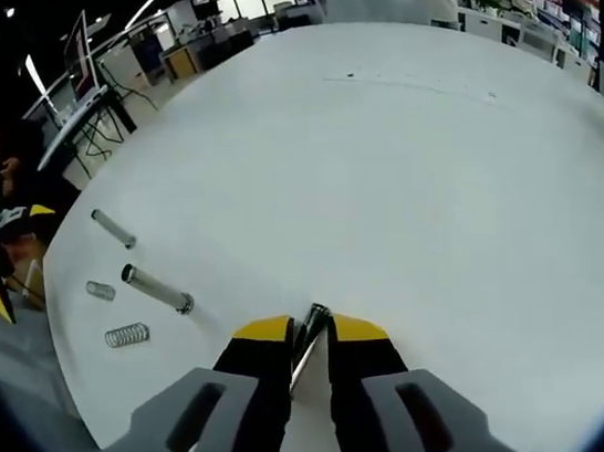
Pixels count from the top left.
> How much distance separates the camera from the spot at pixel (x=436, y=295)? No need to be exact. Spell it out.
twelve centimetres
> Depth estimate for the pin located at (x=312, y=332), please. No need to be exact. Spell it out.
twelve centimetres
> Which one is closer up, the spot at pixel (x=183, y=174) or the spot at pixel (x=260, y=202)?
the spot at pixel (x=260, y=202)
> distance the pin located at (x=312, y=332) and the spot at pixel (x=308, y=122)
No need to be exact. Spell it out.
twenty-two centimetres
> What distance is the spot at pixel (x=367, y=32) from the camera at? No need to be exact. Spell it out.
forty-nine centimetres
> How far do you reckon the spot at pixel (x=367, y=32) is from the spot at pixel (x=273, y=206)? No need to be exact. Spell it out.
sixty-seven centimetres
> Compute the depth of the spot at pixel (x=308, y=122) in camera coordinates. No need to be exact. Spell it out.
twenty-five centimetres
